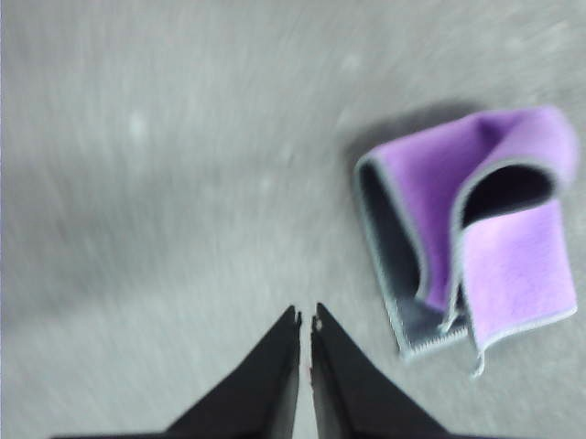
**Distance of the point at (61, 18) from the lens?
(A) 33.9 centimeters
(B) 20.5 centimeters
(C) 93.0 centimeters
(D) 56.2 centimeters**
(B) 20.5 centimeters

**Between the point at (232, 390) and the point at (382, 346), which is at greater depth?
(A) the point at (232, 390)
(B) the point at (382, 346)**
(B) the point at (382, 346)

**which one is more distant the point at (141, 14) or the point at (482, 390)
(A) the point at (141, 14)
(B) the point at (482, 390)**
(B) the point at (482, 390)

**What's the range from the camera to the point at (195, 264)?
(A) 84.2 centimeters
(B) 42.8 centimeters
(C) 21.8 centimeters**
(C) 21.8 centimeters

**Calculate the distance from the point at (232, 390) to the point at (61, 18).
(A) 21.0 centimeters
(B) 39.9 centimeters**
(A) 21.0 centimeters

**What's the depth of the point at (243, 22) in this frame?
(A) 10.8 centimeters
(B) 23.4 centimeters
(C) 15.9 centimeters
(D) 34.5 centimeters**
(B) 23.4 centimeters

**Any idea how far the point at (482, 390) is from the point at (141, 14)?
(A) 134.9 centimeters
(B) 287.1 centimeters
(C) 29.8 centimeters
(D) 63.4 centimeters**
(C) 29.8 centimeters

